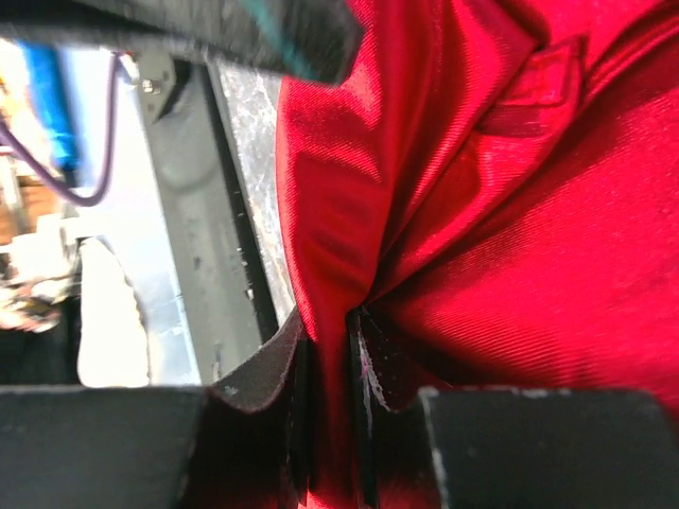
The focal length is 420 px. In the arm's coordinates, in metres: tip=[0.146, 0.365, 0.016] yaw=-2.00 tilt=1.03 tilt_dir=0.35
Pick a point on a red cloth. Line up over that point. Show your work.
Red cloth: pixel (480, 191)
Going straight down, the gripper lands at: (351, 307)
Gap right in the picture ≈ 0.055 m
Gap up in the picture ≈ 0.045 m
Picture right, in the arm's axes = (cos(yaw), sin(yaw)) = (cos(-2.00), sin(-2.00)) = (-0.416, -0.909)
Picture up, in the arm's axes = (-sin(yaw), cos(yaw)) = (0.909, -0.416)
Move = gap right × picture right + gap up × picture up = 0.055 × (-0.416, -0.909) + 0.045 × (0.909, -0.416) = (0.018, -0.069) m
New position = tip + move = (0.146, 0.365) + (0.018, -0.069) = (0.164, 0.296) m
Distance to move = √(0.018² + (-0.069)²) = 0.071 m
Lined up to begin with (within 0.02 m)? 0.071 ≥ 0.02, so no
